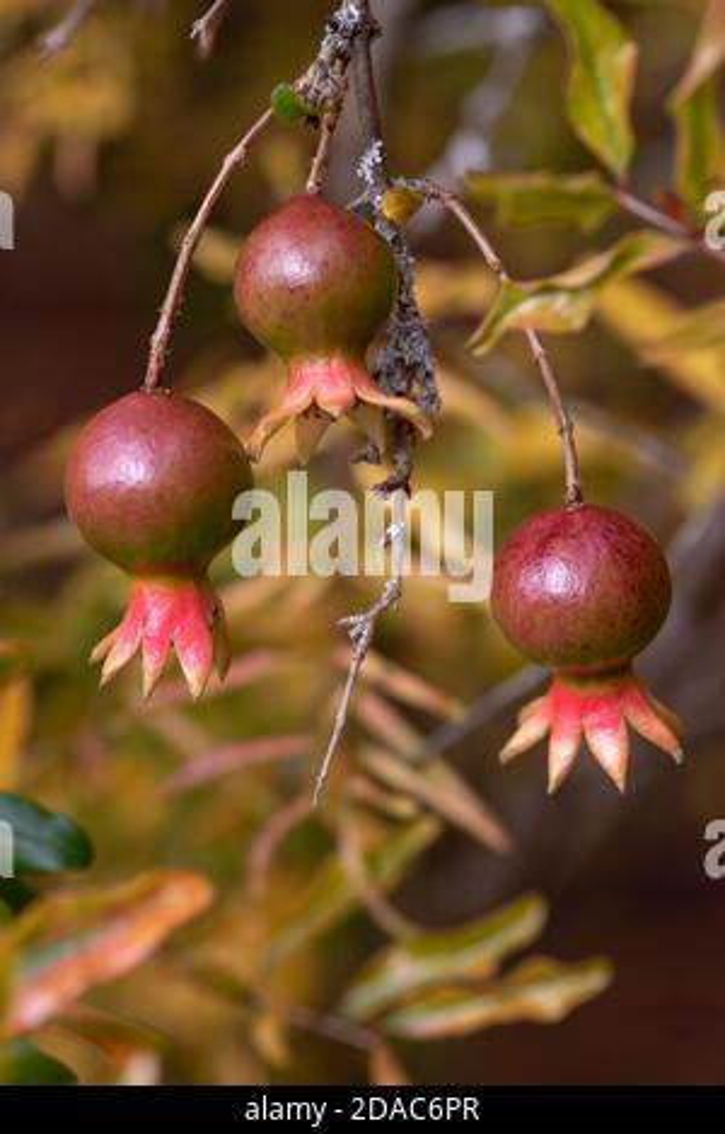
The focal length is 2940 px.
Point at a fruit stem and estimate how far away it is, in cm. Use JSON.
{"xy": [530, 334], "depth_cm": 60.3}
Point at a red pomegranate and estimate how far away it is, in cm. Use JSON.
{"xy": [160, 525], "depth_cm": 56.1}
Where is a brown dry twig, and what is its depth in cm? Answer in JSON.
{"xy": [189, 250], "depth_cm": 56.3}
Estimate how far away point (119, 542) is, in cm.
56.6
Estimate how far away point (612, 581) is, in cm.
56.7
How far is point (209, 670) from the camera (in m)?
0.58
